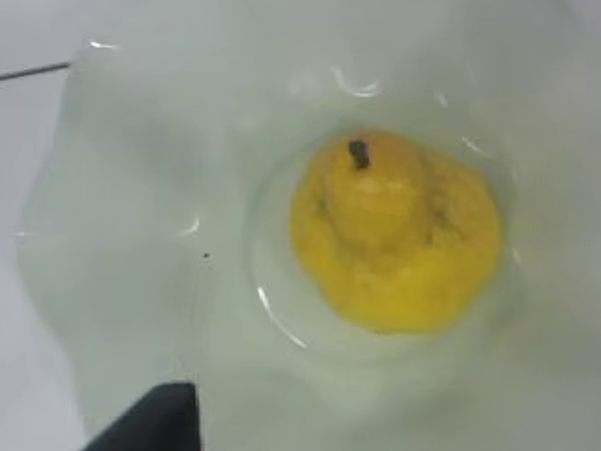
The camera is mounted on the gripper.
- camera range gap pixel x=165, y=165 over pixel x=357, y=251 (cm): 5
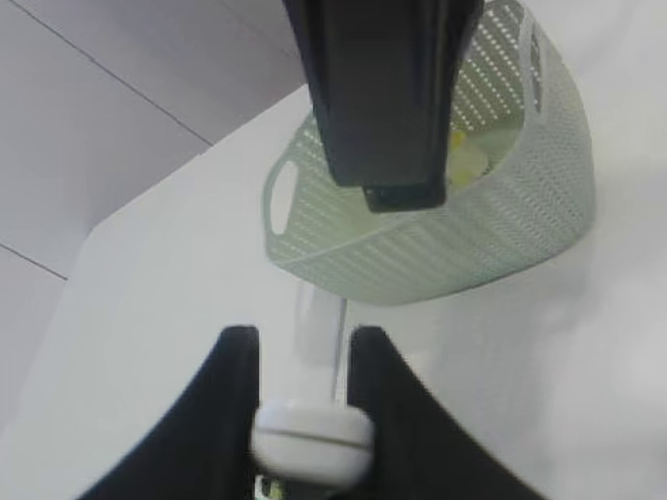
- camera range gap pixel x=272, y=395 over pixel x=637, y=285 (cm): 17
